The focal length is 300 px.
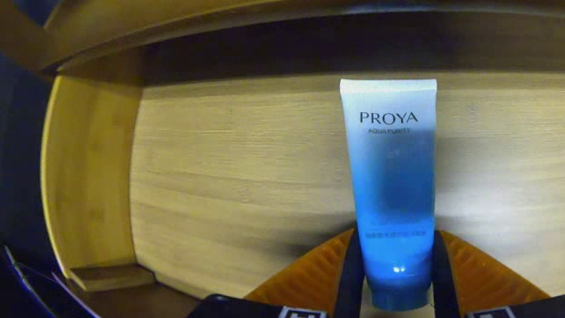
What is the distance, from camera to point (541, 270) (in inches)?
5.27

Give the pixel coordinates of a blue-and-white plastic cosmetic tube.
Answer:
(390, 180)

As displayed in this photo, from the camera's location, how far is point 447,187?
0.172 m

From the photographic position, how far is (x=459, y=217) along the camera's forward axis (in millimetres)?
166

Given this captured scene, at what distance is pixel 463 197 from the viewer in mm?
167

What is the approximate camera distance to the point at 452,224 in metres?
0.167
